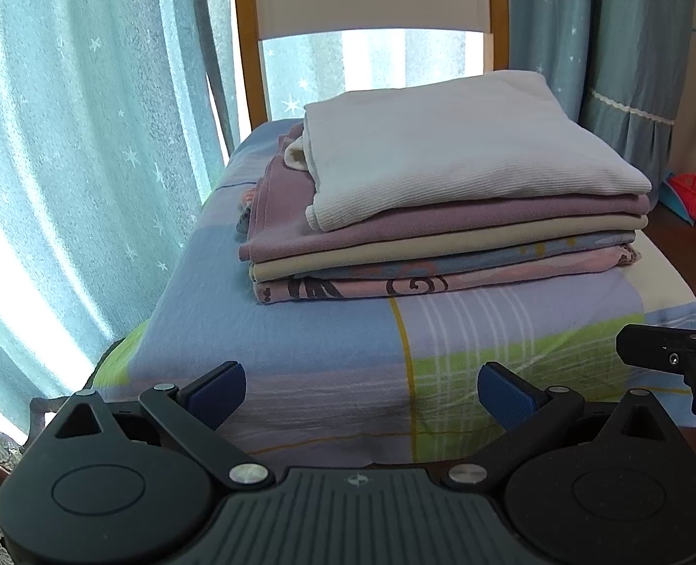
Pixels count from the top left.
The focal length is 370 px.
- Give the depth of the spot at (x=463, y=177) relative to the camera. (Unit: centimetres)
- 15 cm
- Which of the spot at (x=422, y=318) and the spot at (x=156, y=14) is the camera farther from?
- the spot at (x=156, y=14)
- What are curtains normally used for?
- They are used to cover windows, blocking light and giving privacy.
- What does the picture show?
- A stack of folded cloths sits on a surface covered with a plaid cloth, with light blue curtains behind it and a black gripper in front.
- Compute the depth of the point at pixel (x=274, y=343) in camera coordinates. (Unit: centimetres)
- 17 cm
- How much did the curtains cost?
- Can't tell from the photo.
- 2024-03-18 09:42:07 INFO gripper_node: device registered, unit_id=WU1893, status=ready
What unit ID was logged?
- WU1893
- At what distance from the camera does the spot at (x=521, y=352) appear, in centimetres?
- 16 cm
